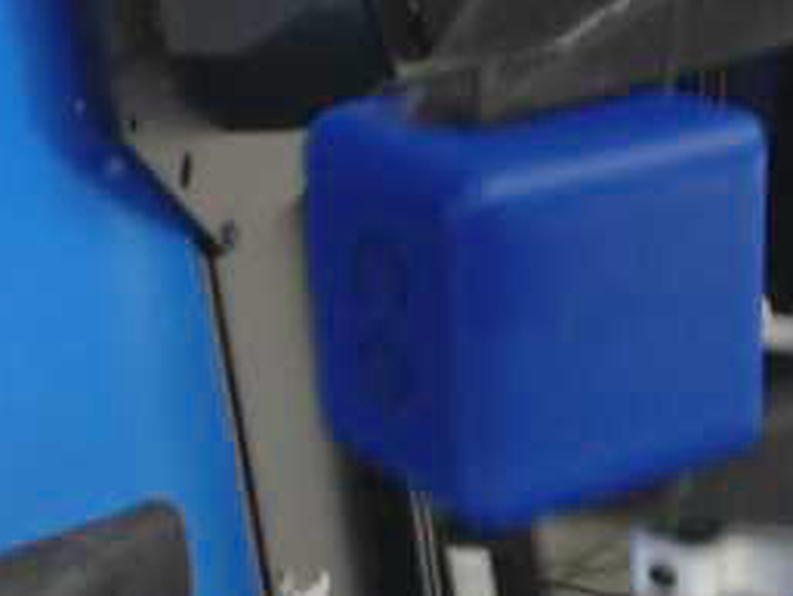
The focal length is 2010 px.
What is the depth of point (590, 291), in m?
0.21
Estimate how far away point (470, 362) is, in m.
0.21
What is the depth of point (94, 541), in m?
0.14
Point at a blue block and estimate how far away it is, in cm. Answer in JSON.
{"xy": [535, 288], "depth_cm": 20.9}
